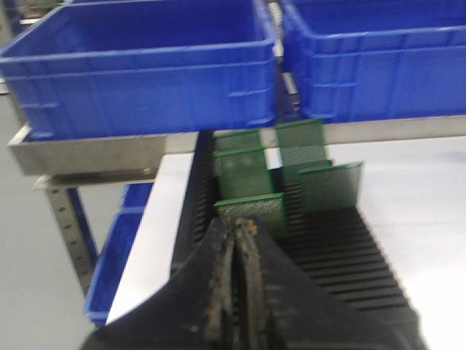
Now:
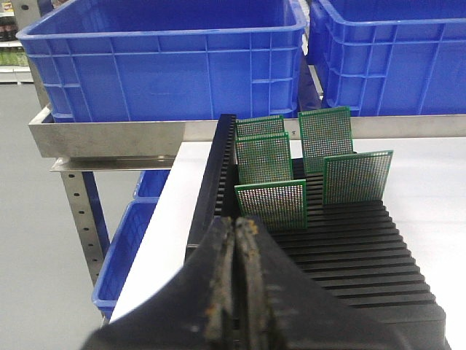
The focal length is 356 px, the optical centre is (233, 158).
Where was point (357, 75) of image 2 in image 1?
[328, 84]
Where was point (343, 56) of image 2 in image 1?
[313, 67]
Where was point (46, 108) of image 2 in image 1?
[25, 126]
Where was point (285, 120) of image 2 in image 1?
[263, 130]
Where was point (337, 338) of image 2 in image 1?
on the gripper
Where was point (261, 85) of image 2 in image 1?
[237, 98]
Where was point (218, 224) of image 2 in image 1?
on the gripper
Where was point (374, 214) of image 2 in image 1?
[351, 221]
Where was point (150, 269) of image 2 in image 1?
[137, 288]
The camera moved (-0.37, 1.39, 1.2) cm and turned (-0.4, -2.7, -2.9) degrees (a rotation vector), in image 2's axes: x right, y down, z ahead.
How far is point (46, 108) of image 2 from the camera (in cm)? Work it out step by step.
In image 1: (25, 126)
Lens distortion: small
Corrected for the turn = (25, 126) rotated by (0.4, 2.7, 2.9) degrees = (49, 115)
Shift in y = 115 - 108 = 7 px, too small to triangulate
Depth by eye: about 64.5 cm
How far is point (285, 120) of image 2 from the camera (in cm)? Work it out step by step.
In image 1: (263, 130)
Lens distortion: small
Corrected for the turn = (263, 130) rotated by (0.4, 2.7, 2.9) degrees = (281, 129)
Shift in y = 129 - 120 = 9 px, too small to triangulate
Depth by eye: about 58.1 cm
